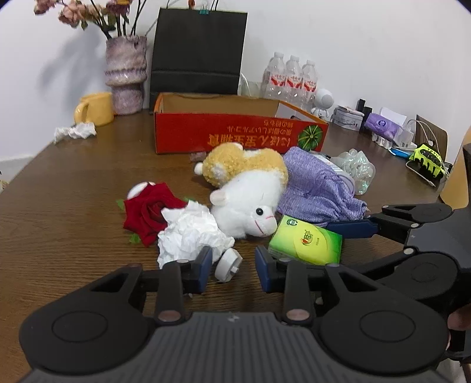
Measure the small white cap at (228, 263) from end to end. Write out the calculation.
Physical size ≈ 2.6 cm
Endpoints: (220, 281), (236, 250)
Size in pixels = √((236 - 220)² + (281 - 250)²) = 35 px
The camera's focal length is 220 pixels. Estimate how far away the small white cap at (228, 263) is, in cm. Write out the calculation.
Depth = focal length × physical size / size in pixels = 220 × 2.6 / 35 = 16.3 cm
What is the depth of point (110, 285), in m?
0.078
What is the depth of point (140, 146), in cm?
37.0
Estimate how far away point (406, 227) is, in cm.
13.5
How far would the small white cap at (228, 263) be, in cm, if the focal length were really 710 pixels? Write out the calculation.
Depth = focal length × physical size / size in pixels = 710 × 2.6 / 35 = 52.7 cm
